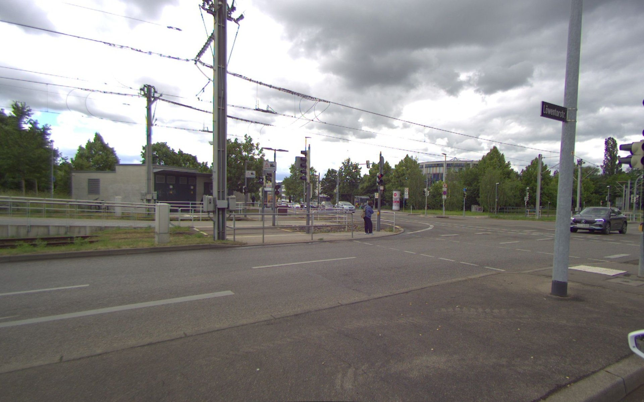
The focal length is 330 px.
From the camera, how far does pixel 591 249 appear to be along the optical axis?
11110mm

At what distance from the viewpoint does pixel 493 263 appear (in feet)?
26.6

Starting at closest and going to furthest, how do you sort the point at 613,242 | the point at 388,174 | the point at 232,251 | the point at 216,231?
the point at 232,251 < the point at 216,231 < the point at 613,242 < the point at 388,174

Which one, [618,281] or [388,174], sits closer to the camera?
[618,281]

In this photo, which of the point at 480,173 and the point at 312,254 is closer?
the point at 312,254

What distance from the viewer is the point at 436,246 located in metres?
10.9

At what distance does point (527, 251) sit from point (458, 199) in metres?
48.4

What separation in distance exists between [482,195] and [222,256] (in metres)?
55.1

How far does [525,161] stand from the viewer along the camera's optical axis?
69.0 metres

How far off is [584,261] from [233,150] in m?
27.7

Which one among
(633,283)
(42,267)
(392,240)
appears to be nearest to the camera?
(633,283)

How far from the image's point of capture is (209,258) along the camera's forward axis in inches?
318

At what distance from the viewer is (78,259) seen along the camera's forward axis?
7689 mm

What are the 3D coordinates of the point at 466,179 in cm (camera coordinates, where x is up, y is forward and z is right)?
(463, 6561, 2817)

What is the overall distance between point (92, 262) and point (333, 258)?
17.9 feet

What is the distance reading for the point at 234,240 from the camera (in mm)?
10707

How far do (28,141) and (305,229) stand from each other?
23.8 m

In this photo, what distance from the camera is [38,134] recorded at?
85.0 ft

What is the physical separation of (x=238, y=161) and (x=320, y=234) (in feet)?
64.1

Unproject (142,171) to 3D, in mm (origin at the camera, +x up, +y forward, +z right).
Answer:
(2514, 26863, -14784)

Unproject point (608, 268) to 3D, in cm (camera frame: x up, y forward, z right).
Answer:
(-142, 752, 648)

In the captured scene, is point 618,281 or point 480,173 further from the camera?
point 480,173

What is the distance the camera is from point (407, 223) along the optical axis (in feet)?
70.3
